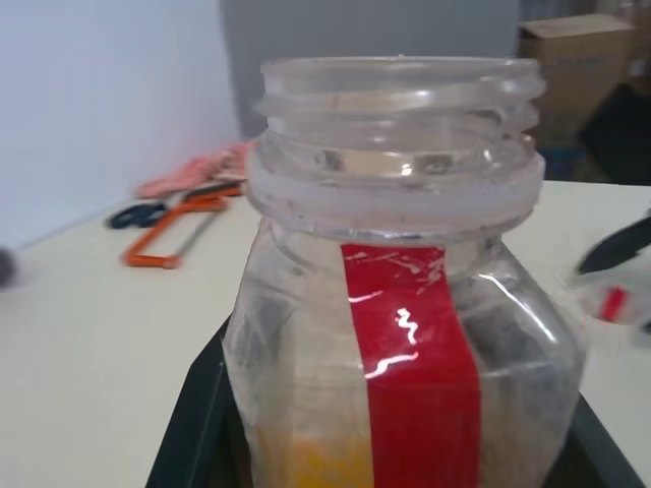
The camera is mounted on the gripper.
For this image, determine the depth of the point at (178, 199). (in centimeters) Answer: 68 centimeters
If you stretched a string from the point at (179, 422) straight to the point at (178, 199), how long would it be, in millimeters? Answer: 669 millimeters
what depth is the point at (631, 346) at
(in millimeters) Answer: 290 millimeters
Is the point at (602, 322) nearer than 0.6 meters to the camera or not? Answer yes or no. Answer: yes
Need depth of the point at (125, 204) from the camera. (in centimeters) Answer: 68 centimeters
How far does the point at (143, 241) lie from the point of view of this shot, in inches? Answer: 20 inches
